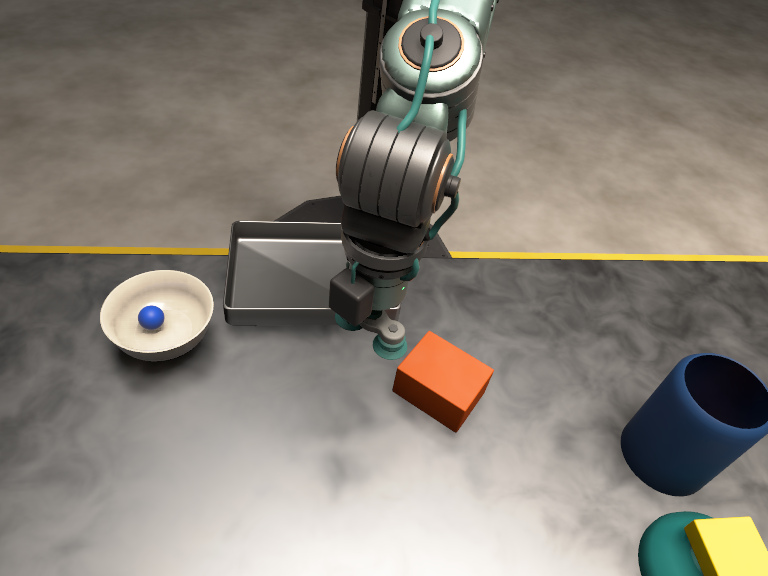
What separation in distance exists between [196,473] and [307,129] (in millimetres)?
2127

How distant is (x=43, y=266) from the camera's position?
77.0cm

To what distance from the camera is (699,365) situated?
25.00 inches

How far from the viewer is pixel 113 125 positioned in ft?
7.906

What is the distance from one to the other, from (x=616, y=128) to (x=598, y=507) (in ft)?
8.456

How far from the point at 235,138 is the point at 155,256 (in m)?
1.764

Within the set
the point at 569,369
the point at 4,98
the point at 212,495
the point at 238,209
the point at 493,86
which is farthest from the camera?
the point at 493,86

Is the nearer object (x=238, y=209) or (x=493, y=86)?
(x=238, y=209)

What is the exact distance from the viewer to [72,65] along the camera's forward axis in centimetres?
267.4

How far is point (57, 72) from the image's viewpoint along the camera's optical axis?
8.604 ft

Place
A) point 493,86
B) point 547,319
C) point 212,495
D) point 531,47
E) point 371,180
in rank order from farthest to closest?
point 531,47
point 493,86
point 547,319
point 212,495
point 371,180

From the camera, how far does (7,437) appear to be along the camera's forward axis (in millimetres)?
613

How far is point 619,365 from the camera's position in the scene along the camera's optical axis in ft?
2.517

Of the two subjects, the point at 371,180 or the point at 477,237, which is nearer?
the point at 371,180

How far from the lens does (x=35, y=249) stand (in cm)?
191.4

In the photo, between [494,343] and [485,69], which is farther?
[485,69]

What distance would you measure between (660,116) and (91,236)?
8.693 feet

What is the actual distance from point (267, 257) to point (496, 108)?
2.286 metres

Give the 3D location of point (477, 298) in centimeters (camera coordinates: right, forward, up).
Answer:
(12.9, 81.8, -1.4)

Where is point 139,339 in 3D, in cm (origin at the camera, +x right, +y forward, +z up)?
(-29.0, 70.3, -6.1)

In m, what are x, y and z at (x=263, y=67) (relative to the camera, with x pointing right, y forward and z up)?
(-0.580, 2.851, 1.061)

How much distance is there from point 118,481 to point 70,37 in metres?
2.913

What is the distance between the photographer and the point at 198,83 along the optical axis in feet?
8.830
